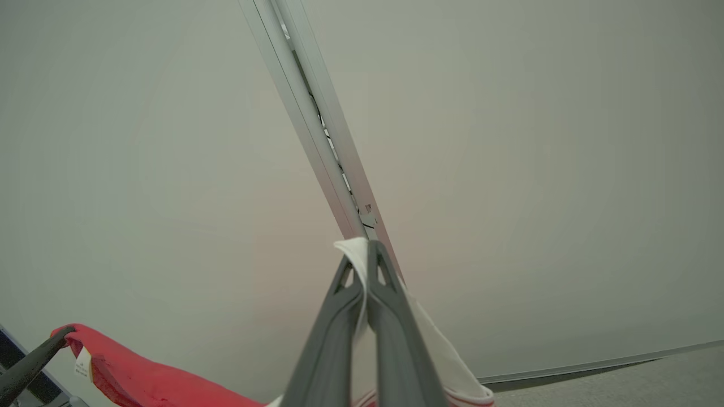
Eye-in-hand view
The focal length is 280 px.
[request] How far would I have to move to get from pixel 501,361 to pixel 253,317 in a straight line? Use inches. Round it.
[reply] approx 19 inches
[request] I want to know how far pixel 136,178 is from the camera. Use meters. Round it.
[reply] 0.49 meters or so.
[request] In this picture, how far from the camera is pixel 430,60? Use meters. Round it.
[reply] Maybe 0.35 meters.
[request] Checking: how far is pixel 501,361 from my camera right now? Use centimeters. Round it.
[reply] Maybe 52 centimeters.
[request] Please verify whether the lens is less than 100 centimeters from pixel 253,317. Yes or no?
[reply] Yes.
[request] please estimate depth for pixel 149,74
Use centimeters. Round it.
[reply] The camera is 41 centimeters from pixel 149,74.
